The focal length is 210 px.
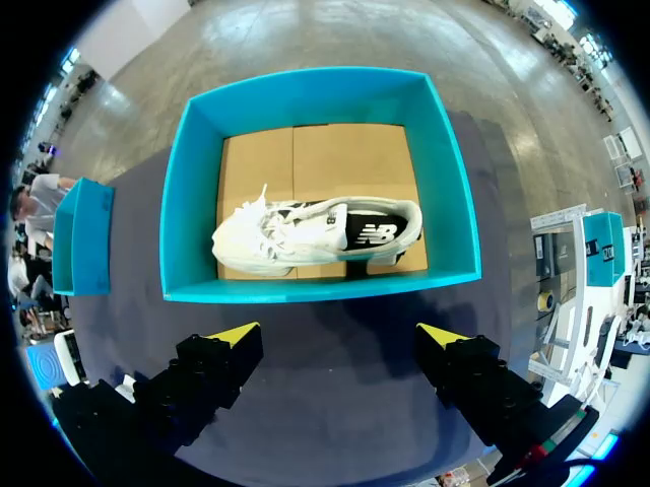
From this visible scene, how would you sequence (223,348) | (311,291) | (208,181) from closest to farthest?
1. (223,348)
2. (311,291)
3. (208,181)

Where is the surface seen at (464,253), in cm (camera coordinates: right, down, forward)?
(14.7, 0.4, 22.1)

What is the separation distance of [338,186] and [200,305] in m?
0.325

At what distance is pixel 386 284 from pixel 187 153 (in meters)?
0.323

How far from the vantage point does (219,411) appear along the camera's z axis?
0.303 metres

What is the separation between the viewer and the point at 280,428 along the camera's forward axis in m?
0.306

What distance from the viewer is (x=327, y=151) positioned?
34.0 centimetres

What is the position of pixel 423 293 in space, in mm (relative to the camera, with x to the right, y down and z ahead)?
(139, 74, 332)

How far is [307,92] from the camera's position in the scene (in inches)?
10.15

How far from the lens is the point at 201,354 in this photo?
6.2 centimetres

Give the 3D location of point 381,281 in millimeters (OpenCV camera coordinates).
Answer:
(47, 36, 235)

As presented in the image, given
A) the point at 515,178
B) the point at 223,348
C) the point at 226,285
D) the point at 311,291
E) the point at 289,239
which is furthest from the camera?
the point at 515,178

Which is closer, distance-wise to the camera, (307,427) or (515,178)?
(307,427)

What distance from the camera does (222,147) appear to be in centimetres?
33.7

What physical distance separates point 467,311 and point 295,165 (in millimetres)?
404

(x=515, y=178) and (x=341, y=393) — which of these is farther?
(x=515, y=178)

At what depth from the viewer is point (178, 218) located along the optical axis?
22.5 centimetres

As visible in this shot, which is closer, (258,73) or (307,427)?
(307,427)

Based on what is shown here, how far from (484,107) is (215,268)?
0.729 metres

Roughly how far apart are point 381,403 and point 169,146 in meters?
0.716

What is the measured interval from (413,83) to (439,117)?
79mm

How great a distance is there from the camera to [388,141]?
344mm

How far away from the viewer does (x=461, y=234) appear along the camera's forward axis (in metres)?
0.225
